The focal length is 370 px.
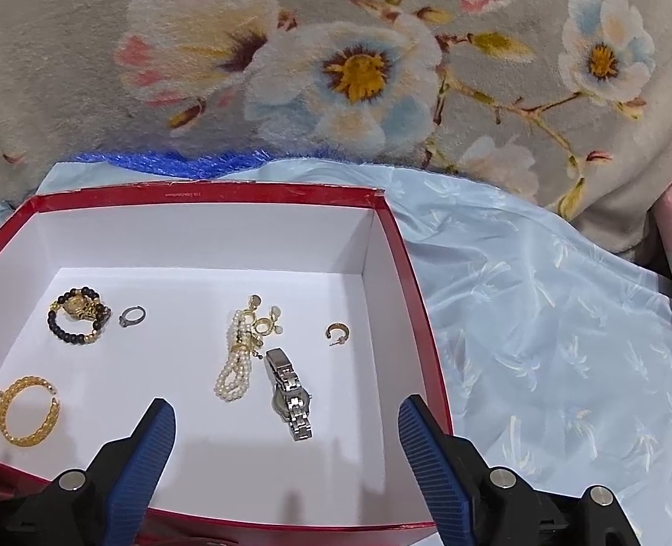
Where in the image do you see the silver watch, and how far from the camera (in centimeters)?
[291, 402], 23.2 centimeters

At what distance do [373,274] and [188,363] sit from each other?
0.161 m

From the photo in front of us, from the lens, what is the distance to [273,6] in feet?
0.962

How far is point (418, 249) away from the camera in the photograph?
13.68 inches

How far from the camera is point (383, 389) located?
24.4 cm

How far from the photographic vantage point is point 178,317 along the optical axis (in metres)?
0.289

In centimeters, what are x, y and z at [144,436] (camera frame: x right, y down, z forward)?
(-4.8, 4.1, 7.9)

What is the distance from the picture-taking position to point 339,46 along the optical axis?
1.092 ft

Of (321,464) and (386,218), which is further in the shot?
(386,218)

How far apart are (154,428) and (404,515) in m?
0.147

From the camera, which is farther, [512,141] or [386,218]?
[512,141]

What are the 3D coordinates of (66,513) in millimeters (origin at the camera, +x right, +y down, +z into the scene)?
(-52, 46, 47)

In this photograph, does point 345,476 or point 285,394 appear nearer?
point 345,476

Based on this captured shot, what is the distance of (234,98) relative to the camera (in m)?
0.370

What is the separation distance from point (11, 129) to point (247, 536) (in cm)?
51.3

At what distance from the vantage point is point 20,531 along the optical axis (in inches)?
1.63

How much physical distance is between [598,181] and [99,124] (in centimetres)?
64.2

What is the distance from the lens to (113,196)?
0.915ft
